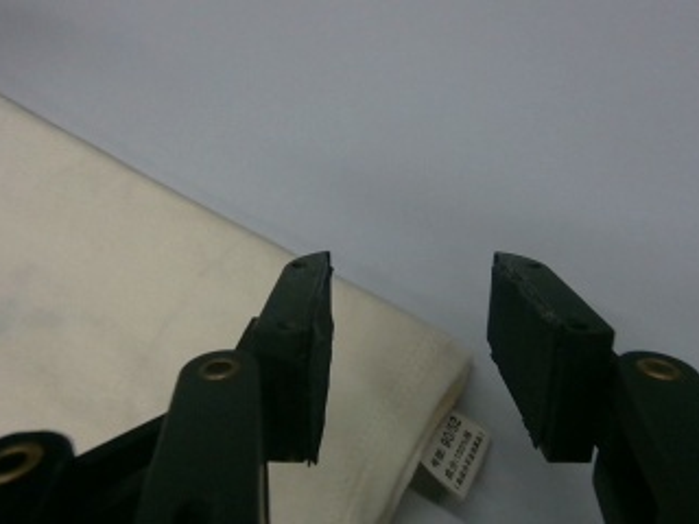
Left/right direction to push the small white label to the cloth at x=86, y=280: left.
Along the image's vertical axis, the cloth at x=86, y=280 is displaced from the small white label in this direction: up.
